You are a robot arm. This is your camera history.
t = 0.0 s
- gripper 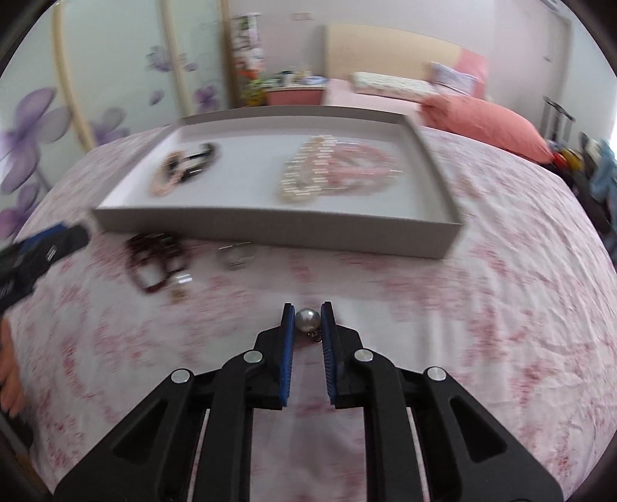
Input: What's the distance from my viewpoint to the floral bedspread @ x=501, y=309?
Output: Estimated at 122 mm.
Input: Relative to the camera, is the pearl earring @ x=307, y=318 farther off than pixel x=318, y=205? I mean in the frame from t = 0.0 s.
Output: no
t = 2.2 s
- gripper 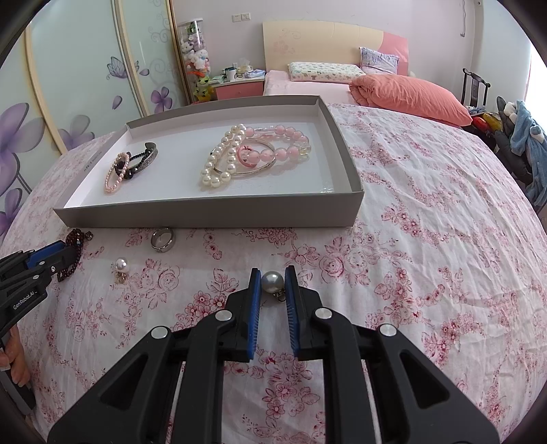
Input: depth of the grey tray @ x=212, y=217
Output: The depth is 144 mm.
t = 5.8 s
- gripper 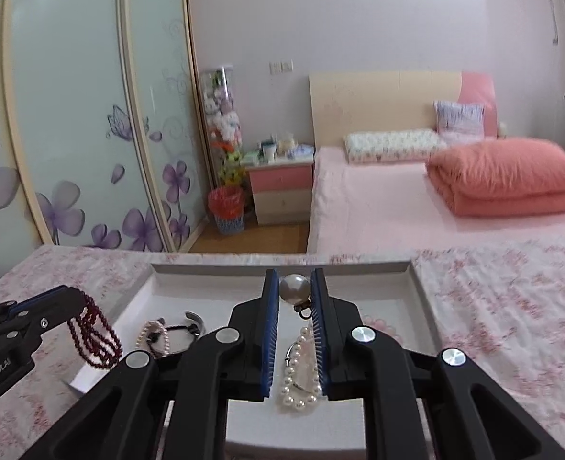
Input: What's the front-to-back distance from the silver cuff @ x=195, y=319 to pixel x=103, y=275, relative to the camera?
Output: I'd say 109 mm.
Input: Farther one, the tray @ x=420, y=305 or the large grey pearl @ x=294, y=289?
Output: That would be the tray.
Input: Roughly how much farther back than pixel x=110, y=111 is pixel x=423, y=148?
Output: Pixel x=423, y=148 is 379 mm farther back.
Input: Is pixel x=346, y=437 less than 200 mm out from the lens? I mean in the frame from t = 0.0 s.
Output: yes
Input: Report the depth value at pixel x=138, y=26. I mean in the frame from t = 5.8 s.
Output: Estimated at 1282 mm.
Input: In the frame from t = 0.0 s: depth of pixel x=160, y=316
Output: Looks like 129 mm.
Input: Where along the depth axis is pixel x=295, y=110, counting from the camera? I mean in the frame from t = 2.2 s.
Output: Maybe 268 mm.
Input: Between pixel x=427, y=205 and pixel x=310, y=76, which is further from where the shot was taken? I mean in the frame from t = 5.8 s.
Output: That's pixel x=310, y=76.
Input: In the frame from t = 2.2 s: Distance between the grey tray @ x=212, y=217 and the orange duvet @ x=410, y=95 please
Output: About 1181 mm, straight-line.
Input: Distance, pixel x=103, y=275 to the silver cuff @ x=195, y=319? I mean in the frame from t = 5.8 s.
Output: Straight line: 227 mm.
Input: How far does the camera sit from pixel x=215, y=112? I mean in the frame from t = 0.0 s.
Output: 280 mm or so.
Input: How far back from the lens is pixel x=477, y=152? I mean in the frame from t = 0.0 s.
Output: About 270 mm.
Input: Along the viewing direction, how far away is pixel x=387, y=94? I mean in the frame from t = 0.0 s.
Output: That's 1356 mm.
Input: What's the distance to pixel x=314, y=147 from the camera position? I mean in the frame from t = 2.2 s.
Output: 220 mm, roughly.
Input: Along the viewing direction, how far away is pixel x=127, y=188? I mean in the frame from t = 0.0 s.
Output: 216 mm, roughly.
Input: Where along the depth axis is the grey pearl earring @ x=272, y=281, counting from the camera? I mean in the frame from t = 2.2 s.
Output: 118 mm.
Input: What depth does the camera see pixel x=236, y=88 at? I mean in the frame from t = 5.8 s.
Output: Close to 2098 mm.
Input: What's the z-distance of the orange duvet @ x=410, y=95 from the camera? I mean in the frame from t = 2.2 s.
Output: About 776 mm from the camera.
